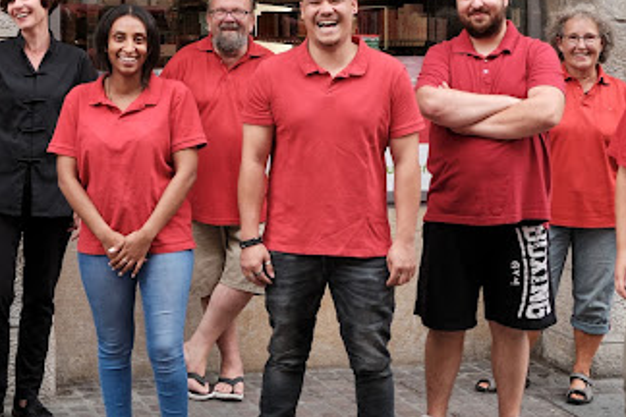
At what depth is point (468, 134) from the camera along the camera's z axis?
574cm

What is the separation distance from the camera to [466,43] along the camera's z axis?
5881 mm

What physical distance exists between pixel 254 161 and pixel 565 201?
2166 mm

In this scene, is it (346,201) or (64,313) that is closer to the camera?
(346,201)

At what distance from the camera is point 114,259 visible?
536 centimetres

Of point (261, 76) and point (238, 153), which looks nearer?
point (261, 76)

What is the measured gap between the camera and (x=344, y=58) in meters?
5.46

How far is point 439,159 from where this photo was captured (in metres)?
5.86

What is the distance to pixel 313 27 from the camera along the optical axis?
5.41 meters

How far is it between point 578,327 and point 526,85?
1933 mm

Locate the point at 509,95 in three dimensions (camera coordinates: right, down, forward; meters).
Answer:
(0.75, -0.43, 5.78)

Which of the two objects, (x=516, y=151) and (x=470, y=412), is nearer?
(x=516, y=151)

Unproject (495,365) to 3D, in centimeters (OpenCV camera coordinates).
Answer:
(74, 64, 610)

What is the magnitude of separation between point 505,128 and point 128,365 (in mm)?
1676

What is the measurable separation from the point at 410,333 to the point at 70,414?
204 cm

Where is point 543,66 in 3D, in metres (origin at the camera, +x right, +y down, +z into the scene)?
(0.88, -0.54, 5.77)

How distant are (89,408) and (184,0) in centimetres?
213

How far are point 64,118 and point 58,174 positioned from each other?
0.69ft

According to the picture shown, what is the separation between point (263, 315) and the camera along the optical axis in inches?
299

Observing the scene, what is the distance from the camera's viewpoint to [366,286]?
5.46 metres

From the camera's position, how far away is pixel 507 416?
603cm
